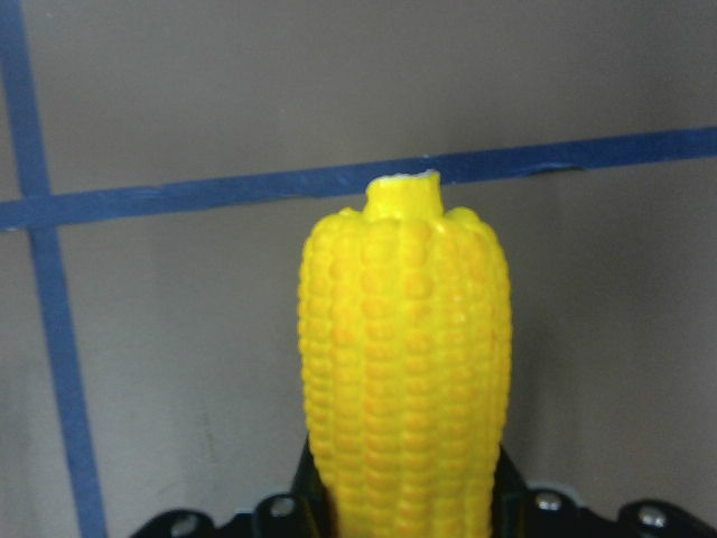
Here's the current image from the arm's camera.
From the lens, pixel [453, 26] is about 0.176 meters away.
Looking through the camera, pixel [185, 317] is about 0.181 meters away.
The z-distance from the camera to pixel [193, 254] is 0.181 meters.
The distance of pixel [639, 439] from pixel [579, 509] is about 0.103 meters.
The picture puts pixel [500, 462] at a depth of 0.129 meters.
